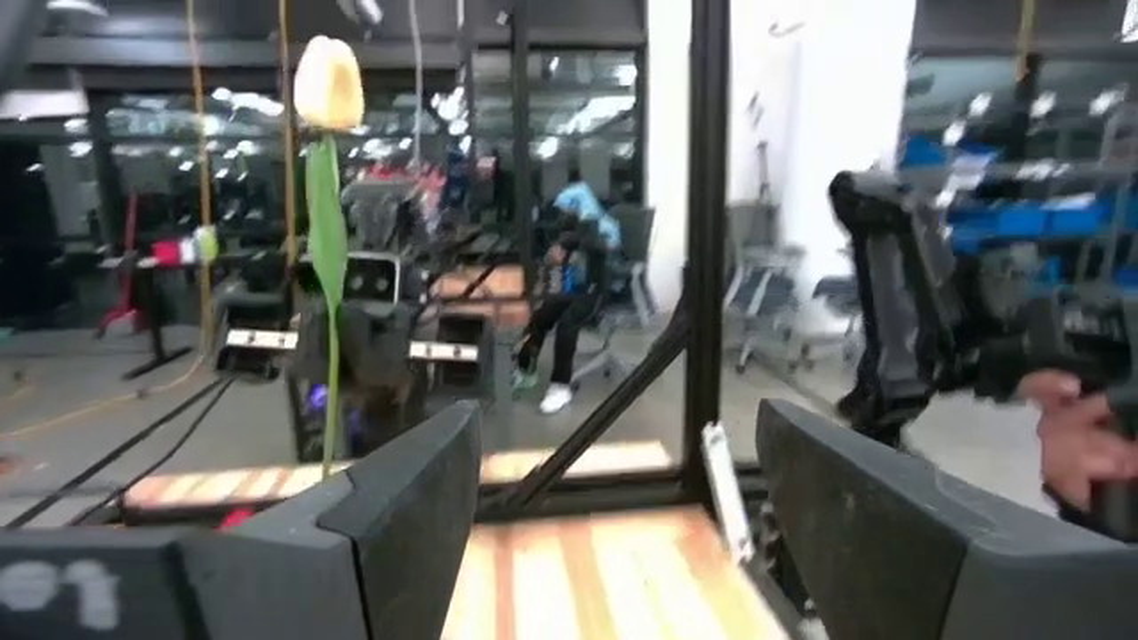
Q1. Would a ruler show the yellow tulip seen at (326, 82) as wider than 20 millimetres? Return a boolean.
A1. true

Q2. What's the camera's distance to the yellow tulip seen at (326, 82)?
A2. The yellow tulip seen at (326, 82) sits about 29.0 centimetres away.

